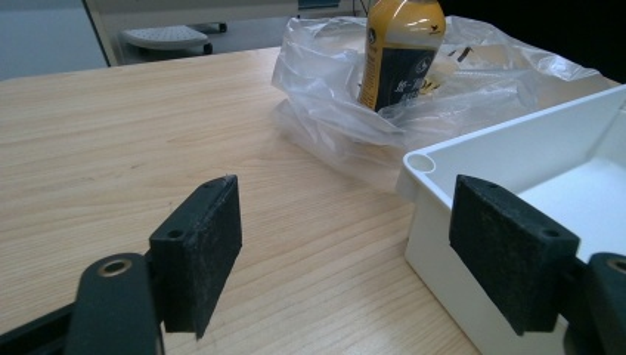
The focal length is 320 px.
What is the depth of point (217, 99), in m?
0.37
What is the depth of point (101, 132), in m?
0.31
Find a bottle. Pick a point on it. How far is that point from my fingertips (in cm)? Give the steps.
Where the fingertips would meet: at (340, 199), depth ~ 11.4 cm
Bottle: at (405, 21), depth ~ 21.8 cm
Forward = object depth - fingertip depth = 21.8 - 11.4 = 10.4 cm
Right of the fingertips ~ 5.3 cm
Down from the fingertips ~ -11.4 cm
Straight-line distance = sqrt(forward**2 + right**2 + down**2) = sqrt(10.4**2 + 5.3**2 + (-11.4)**2) = 16.3 cm
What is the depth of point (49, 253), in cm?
21.2
